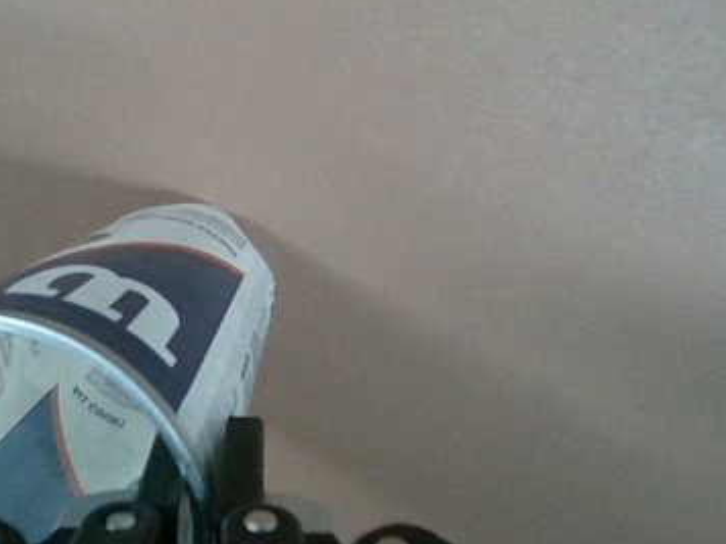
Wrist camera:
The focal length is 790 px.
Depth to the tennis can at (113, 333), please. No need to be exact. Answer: The tennis can at (113, 333) sits about 14 centimetres away.
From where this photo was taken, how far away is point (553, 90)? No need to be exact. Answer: Point (553, 90) sits about 32 centimetres away.
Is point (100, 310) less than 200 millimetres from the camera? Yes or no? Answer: Yes
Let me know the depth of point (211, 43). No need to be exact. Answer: Approximately 30 centimetres.
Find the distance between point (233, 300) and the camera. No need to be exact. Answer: 20 centimetres or so.
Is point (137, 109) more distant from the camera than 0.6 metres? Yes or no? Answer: No
